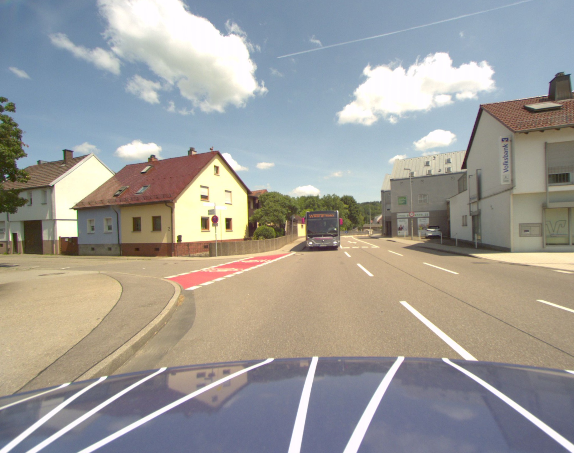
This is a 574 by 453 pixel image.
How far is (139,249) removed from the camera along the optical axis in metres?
22.6

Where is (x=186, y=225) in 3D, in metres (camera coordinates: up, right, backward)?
(0.08, -7.87, -21.45)

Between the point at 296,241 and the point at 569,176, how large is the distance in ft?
76.0

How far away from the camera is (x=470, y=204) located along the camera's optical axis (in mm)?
18208

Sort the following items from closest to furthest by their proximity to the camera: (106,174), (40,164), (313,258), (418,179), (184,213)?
1. (313,258)
2. (184,213)
3. (106,174)
4. (418,179)
5. (40,164)

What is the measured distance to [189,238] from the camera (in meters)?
21.6

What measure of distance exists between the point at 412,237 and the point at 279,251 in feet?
75.2

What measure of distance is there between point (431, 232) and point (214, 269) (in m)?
26.3

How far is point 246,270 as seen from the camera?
11.6m

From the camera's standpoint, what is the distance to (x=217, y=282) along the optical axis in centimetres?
881

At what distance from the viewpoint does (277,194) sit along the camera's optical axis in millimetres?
27347

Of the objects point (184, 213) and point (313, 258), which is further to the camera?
point (184, 213)

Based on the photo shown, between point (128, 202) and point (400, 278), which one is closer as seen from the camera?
point (400, 278)

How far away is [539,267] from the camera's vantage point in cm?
878

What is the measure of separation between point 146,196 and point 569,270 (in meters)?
26.0

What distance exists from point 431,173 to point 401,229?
30.0 ft

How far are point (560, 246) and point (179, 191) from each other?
24.2 meters

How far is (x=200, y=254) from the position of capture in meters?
21.9

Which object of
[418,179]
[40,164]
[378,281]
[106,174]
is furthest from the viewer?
[40,164]

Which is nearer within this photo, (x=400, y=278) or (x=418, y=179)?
(x=400, y=278)

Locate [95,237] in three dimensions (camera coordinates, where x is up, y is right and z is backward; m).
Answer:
(-1.05, -16.86, -24.79)

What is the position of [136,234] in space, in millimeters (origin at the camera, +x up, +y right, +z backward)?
(-696, -12182, -22456)

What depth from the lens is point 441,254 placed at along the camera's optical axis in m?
14.6
